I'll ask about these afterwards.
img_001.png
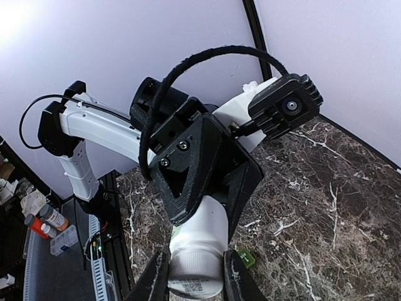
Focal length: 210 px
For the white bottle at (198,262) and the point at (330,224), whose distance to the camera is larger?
The point at (330,224)
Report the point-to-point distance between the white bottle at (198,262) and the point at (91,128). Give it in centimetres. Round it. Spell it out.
Twenty-eight centimetres
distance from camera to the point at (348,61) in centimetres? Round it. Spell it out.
Forty-two centimetres
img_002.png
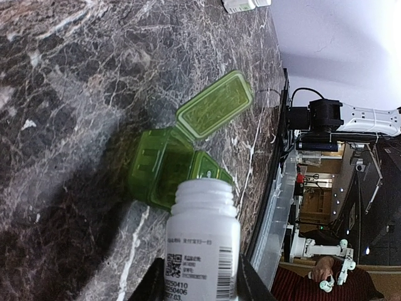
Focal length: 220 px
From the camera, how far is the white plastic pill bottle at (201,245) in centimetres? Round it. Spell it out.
Seven centimetres
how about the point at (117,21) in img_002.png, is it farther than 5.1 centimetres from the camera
Yes
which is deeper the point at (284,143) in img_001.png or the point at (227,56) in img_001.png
The point at (227,56) in img_001.png
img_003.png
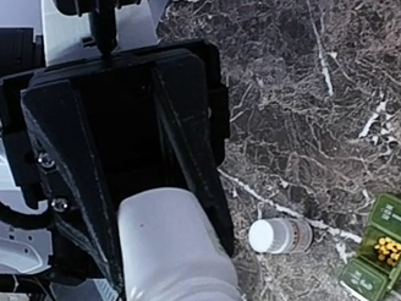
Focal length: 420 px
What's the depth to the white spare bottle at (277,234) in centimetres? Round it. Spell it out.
Thirty-five centimetres
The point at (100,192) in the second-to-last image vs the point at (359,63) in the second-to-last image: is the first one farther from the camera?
No
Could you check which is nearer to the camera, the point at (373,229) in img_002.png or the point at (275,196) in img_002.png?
The point at (275,196) in img_002.png
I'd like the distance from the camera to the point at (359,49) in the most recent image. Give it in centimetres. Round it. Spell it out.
Thirty-eight centimetres
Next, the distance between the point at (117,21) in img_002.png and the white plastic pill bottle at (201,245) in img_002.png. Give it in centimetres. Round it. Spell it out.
Eleven centimetres
